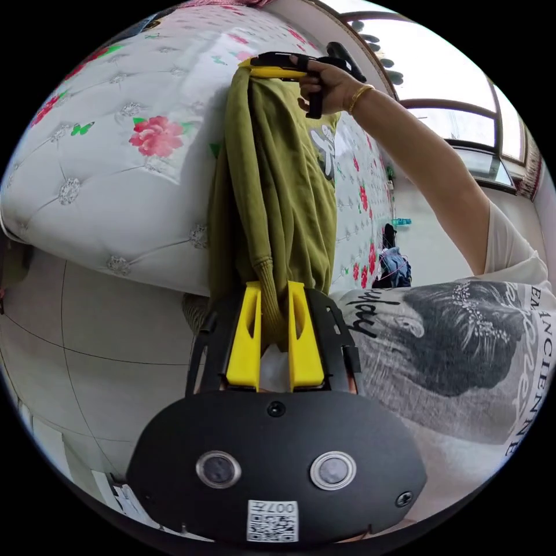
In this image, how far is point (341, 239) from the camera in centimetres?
52.6

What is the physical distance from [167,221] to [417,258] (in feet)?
7.20

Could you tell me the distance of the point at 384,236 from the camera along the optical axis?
1200 millimetres

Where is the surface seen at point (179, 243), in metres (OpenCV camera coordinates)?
(-0.131, -0.052, 0.186)

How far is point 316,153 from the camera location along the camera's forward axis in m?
0.33

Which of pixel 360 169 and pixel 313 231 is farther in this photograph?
pixel 360 169

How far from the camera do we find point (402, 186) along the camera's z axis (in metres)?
1.65

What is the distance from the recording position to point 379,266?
3.529ft

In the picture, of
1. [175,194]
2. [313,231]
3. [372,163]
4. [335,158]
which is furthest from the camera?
[372,163]

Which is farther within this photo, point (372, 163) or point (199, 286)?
point (372, 163)

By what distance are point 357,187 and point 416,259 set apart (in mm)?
1502

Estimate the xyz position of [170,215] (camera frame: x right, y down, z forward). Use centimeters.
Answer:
(-13.8, -8.5, 16.9)

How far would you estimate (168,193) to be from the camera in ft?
0.53

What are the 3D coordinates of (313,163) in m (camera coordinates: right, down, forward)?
(0.076, -0.271, 0.307)

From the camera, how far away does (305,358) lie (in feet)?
0.23

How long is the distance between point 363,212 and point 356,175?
188mm

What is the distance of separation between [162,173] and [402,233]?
7.562ft

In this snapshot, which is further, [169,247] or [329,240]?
[329,240]

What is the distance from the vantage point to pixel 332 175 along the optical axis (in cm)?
38.1

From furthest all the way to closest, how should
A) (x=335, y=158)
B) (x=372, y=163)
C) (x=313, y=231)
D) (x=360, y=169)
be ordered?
(x=372, y=163) > (x=360, y=169) > (x=335, y=158) > (x=313, y=231)

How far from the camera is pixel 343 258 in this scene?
0.55 m

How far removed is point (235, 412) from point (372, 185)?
1.28 meters

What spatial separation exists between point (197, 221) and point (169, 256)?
0.194 ft
